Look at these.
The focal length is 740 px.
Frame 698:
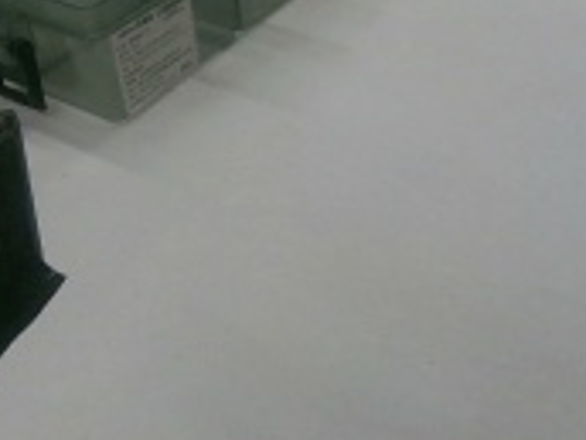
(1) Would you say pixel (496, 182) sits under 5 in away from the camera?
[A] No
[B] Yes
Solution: A
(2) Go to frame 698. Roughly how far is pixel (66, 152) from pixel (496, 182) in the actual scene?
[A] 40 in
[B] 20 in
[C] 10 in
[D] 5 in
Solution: D
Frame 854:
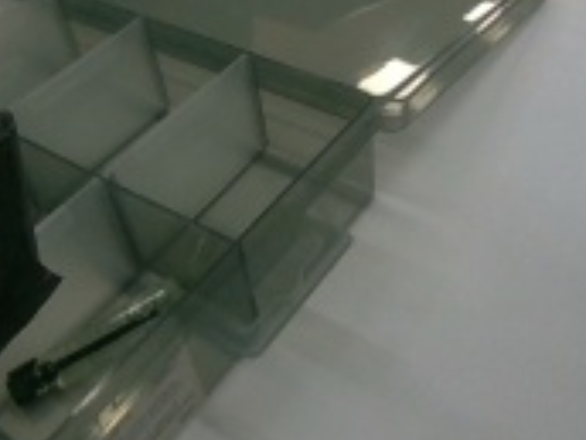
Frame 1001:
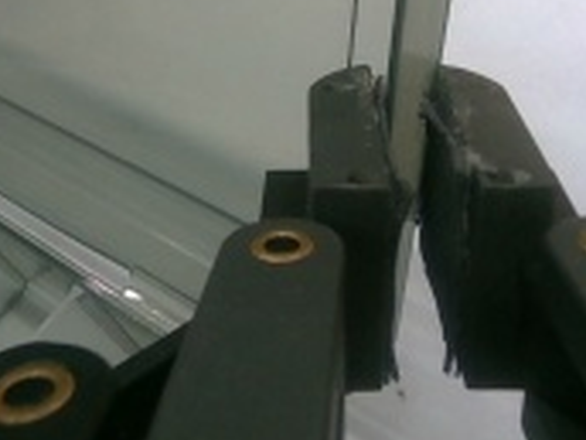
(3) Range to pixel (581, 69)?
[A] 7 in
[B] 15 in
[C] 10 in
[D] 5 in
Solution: A
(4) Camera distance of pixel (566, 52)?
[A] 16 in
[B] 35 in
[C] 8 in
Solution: C
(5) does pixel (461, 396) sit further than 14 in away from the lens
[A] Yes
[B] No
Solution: B
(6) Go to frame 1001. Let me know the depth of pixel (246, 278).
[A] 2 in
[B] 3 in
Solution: B
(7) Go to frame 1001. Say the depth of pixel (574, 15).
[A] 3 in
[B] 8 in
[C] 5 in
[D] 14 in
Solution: B
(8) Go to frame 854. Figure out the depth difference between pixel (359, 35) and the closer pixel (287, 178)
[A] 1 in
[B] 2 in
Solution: B
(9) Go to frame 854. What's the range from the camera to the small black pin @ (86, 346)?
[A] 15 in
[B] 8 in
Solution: B
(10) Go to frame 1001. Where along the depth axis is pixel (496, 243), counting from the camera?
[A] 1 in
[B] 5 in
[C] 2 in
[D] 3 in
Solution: D
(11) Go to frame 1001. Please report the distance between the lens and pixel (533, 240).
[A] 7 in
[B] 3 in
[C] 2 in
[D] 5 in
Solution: B
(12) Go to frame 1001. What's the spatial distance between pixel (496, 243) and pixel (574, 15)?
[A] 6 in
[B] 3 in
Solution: A
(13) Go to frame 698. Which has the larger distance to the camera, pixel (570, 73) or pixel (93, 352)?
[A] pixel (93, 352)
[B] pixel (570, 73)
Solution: B
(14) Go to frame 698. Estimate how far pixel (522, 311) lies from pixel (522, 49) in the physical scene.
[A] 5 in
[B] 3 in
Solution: A
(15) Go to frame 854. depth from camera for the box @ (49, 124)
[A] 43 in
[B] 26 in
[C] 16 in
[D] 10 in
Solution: D
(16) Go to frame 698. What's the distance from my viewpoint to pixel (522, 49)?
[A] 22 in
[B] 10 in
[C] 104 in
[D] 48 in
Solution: B
